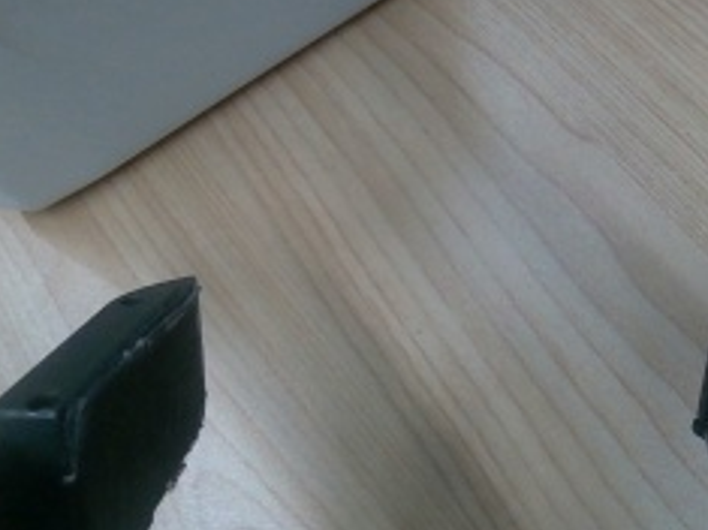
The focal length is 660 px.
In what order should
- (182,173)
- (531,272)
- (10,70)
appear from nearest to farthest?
(10,70)
(531,272)
(182,173)

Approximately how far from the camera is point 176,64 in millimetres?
162

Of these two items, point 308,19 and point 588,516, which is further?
point 308,19

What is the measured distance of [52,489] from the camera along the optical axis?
0.07 metres

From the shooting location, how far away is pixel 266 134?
184 mm

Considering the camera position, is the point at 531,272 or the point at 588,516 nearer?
the point at 588,516

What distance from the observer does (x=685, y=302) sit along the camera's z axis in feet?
0.51

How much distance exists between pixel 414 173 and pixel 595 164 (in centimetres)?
4.8

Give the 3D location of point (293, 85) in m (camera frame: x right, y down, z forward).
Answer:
(-0.017, -0.051, 0.189)

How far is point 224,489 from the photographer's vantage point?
15.0cm

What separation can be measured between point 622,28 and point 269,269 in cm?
12.1

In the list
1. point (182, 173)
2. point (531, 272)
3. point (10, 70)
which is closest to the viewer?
point (10, 70)

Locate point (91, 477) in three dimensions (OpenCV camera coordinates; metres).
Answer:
(-0.027, 0.022, 0.068)

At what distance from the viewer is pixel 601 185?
0.17 metres

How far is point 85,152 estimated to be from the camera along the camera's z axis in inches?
6.55

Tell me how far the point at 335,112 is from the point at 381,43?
0.03 meters

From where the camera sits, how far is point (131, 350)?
0.08 m

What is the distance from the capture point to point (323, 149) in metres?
0.18

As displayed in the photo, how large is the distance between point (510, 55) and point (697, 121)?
0.05 m

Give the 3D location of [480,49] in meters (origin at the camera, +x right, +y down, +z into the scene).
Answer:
(0.036, -0.061, 0.187)

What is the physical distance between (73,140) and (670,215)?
0.487 feet

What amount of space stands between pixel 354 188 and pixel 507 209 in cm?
4.1

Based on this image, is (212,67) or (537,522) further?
(212,67)
